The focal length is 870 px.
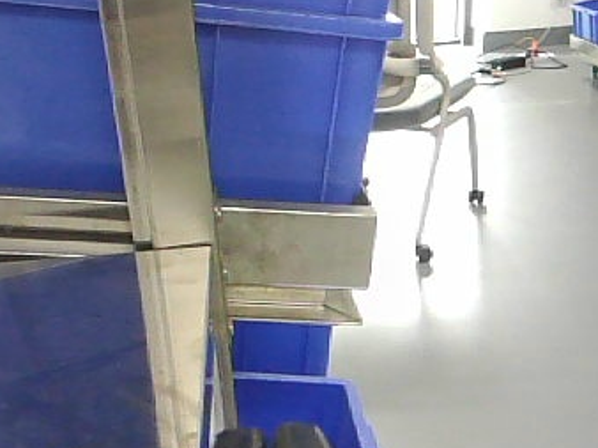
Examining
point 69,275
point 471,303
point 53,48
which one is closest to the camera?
point 69,275

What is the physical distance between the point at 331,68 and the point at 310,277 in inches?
7.32

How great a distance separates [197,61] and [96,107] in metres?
0.125

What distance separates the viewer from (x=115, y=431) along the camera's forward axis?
1.436 ft

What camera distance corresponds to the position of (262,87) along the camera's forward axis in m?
0.769

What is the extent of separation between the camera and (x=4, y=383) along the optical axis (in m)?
0.488

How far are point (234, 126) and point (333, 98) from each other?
3.59 inches

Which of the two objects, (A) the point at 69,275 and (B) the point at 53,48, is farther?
(B) the point at 53,48

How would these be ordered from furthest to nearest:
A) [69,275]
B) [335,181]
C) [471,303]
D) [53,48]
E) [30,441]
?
[471,303]
[335,181]
[53,48]
[69,275]
[30,441]

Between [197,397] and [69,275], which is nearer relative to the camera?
[197,397]

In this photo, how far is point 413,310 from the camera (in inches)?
114.15

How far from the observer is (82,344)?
0.531 meters

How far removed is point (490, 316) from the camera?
2.916m

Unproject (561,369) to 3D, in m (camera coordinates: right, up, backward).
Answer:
(0.791, -0.440, -2.654)

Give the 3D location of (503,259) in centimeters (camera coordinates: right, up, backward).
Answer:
(77.0, -13.6, -333.0)

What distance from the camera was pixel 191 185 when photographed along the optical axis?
0.662 meters

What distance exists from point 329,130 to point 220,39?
127 mm

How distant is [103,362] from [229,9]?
1.116 ft

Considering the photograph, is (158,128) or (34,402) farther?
(158,128)

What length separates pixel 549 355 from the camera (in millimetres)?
2731

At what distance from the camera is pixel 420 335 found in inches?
108.35

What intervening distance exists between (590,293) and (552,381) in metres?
0.607

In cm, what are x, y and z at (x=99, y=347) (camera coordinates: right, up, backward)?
(-12.1, -7.6, -52.7)
